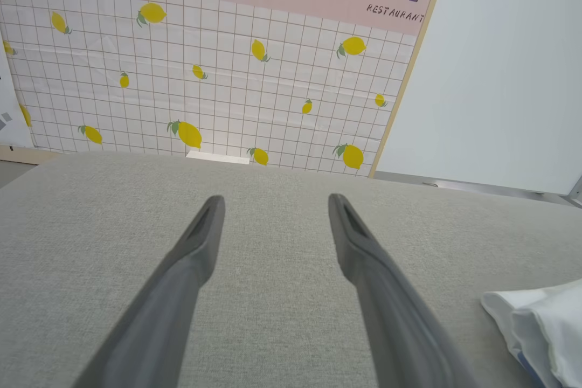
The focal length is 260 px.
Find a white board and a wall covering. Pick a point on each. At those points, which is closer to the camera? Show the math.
White board: pixel (503, 123), depth ~ 104.2 cm
Wall covering: pixel (247, 80), depth ~ 81.4 cm
Comparison: 81.4 < 104.2
Closer to the camera: wall covering
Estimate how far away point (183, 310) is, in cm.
7.0
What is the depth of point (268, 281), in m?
0.226
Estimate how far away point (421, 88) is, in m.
0.965
